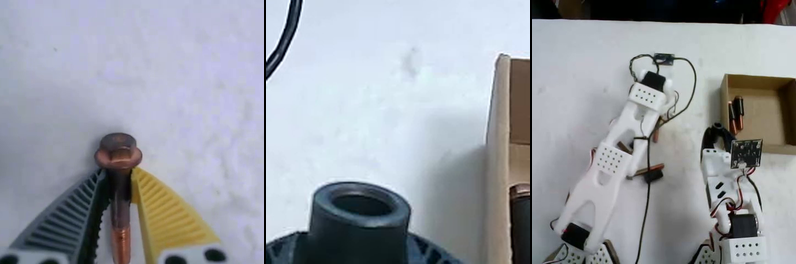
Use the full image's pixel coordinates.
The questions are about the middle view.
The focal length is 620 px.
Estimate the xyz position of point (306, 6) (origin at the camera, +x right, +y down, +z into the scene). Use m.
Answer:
(-0.065, -0.089, 0.438)

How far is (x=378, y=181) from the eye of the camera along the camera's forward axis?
29.6 centimetres

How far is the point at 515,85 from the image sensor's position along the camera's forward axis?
0.965 feet

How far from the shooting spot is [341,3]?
1.438 ft

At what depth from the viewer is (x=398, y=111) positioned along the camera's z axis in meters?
0.339

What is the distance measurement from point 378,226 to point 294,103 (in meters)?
0.236

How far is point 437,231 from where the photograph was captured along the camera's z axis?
27.6 centimetres

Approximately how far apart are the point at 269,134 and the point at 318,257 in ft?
0.679

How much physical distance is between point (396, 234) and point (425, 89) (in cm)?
23.8

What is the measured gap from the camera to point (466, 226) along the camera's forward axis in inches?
11.07

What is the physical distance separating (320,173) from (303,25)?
5.90 inches

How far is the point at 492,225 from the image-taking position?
23.1 cm

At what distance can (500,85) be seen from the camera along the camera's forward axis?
0.273 metres

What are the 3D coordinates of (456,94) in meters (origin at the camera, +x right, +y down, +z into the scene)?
(0.034, -0.021, 0.355)

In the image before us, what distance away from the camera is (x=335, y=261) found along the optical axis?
4.87 inches

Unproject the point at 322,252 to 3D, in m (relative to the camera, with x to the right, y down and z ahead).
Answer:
(-0.015, 0.025, 0.125)
